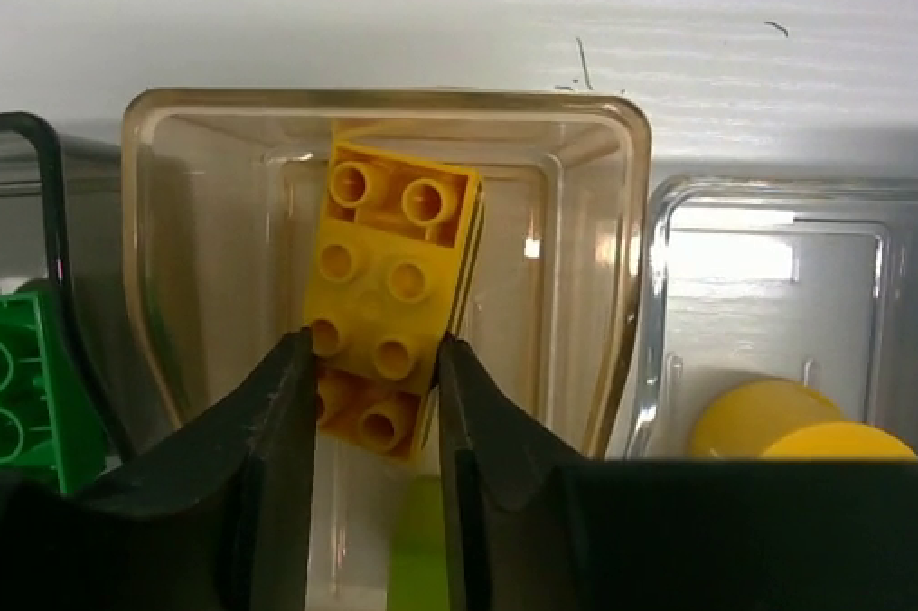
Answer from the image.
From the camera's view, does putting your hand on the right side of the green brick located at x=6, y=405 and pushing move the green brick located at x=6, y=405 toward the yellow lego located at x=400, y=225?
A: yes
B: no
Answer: B
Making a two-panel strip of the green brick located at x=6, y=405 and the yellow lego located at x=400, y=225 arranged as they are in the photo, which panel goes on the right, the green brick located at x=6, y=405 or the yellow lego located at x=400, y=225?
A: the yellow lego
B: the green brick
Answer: A
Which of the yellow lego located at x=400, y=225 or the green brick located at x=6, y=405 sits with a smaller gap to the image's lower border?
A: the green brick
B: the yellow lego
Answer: A
